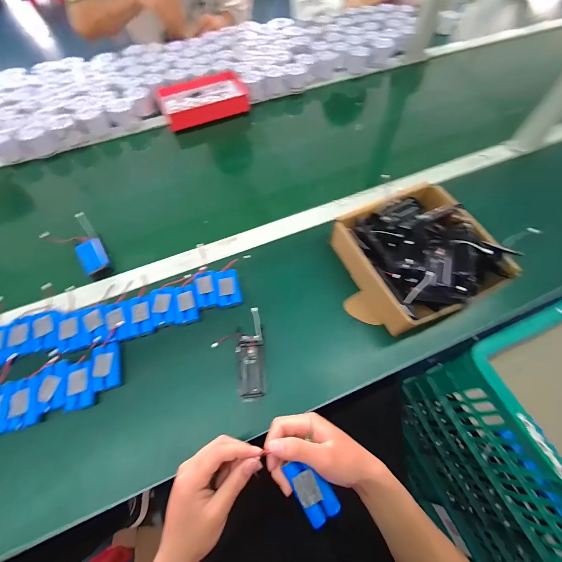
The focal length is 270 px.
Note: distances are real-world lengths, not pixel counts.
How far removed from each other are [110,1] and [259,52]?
513 millimetres

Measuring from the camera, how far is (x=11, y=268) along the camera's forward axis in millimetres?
1346

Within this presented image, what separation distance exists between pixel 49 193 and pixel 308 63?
1.288 meters

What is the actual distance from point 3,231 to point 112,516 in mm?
1320

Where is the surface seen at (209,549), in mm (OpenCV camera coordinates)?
(-71, 265, 271)

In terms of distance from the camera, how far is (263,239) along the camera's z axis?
1.729 ft

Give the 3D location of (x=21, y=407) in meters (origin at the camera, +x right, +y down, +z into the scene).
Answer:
(-0.367, 0.179, 0.387)

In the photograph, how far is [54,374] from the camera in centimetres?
41.0

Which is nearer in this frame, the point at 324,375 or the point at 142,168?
the point at 324,375

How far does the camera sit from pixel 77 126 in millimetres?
636

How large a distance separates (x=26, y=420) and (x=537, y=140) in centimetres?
107.1

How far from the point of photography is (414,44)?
2.665 feet

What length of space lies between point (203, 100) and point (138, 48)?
277 millimetres

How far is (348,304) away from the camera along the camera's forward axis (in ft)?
1.555

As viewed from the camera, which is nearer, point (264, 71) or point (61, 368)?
point (61, 368)

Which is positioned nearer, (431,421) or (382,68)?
(431,421)

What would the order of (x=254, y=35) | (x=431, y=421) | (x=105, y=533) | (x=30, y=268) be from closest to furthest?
1. (x=431, y=421)
2. (x=105, y=533)
3. (x=254, y=35)
4. (x=30, y=268)

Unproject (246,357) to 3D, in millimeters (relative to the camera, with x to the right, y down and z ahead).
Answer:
(-53, 118, 424)

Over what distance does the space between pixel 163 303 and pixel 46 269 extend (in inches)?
57.40

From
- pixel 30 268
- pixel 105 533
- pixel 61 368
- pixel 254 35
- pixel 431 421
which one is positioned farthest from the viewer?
pixel 30 268

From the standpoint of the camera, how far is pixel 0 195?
113.7 centimetres

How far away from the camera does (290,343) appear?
0.501m

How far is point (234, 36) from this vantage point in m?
0.819
